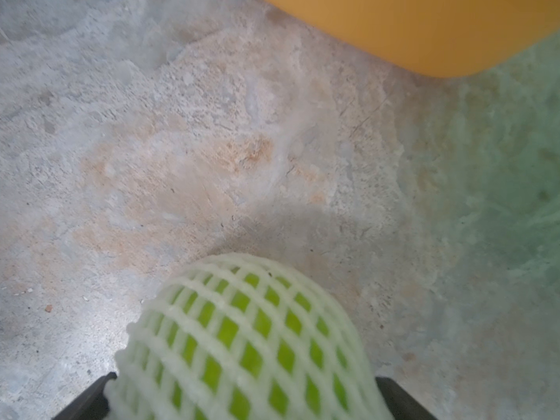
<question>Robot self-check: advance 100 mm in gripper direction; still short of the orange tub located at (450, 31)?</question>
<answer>nope</answer>
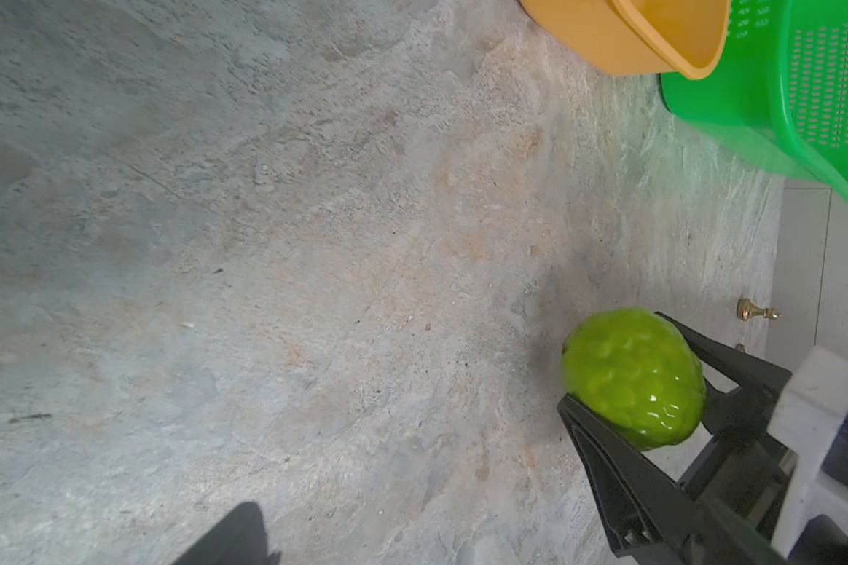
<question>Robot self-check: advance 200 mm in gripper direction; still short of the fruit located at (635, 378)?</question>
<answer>nope</answer>
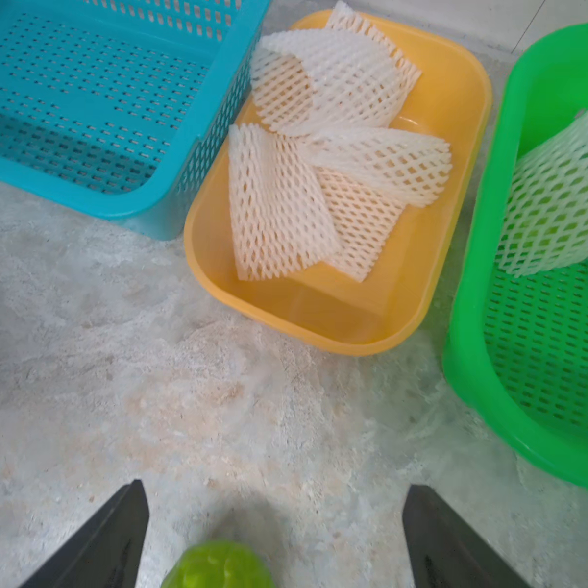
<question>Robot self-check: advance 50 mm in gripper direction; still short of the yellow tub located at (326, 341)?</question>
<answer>yep</answer>
